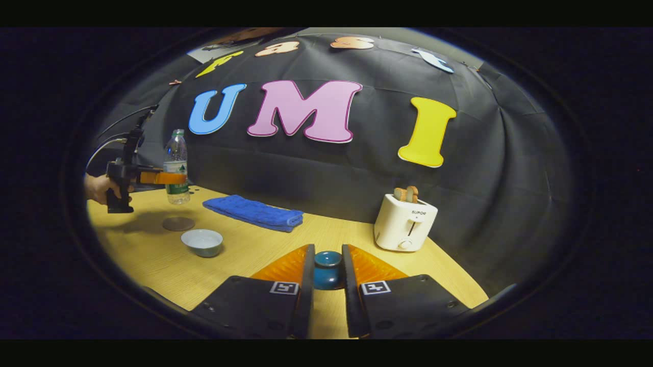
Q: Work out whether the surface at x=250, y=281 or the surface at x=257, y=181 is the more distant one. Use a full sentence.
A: Comparing how far the surface at x=250, y=281 and the surface at x=257, y=181 are from the camera, the farther is the surface at x=257, y=181.
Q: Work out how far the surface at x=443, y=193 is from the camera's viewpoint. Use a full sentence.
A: The estimated depth of the surface at x=443, y=193 from the camera is 47.2 cm.
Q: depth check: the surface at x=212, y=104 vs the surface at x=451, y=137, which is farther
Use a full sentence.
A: Of the surface at x=212, y=104 and the surface at x=451, y=137, the more distant from the viewpoint is the surface at x=212, y=104.
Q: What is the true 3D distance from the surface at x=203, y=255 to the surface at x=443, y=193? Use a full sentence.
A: The straight-line distance between the surface at x=203, y=255 and the surface at x=443, y=193 is 69.6 cm.
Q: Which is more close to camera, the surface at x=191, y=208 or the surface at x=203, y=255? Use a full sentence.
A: For the surface at x=191, y=208 versus the surface at x=203, y=255, closer to the camera is the surface at x=203, y=255.
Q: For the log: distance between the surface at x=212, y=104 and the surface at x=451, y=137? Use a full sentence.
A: distance from the surface at x=212, y=104 to the surface at x=451, y=137 is roughly 104.6 cm
